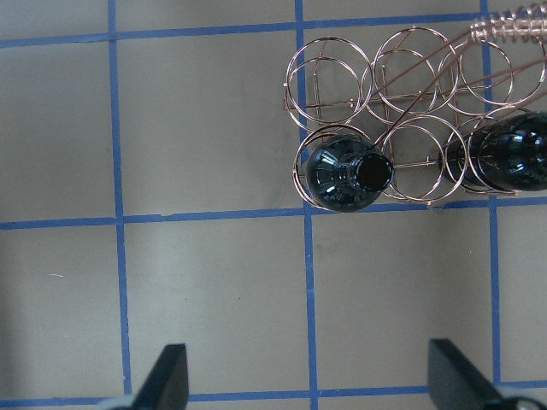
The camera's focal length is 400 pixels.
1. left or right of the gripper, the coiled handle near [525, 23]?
Right
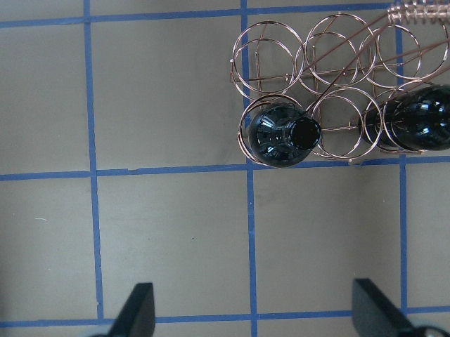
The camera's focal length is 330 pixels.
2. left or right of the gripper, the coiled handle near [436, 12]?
Right
